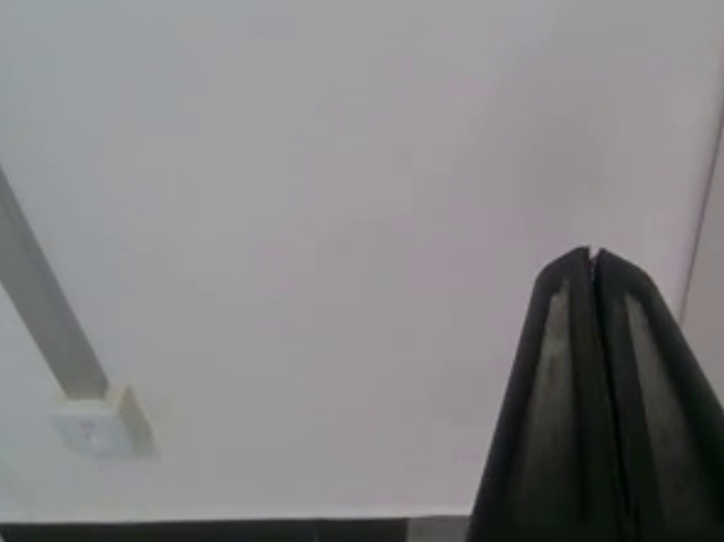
Is the spot at pixel [234, 87] less than 30 cm from the camera? no
closer one? the spot at pixel [271, 25] / the spot at pixel [411, 452] the spot at pixel [271, 25]
The spot at pixel [474, 310] or the spot at pixel [38, 74]: which one is farther away from the camera? the spot at pixel [474, 310]
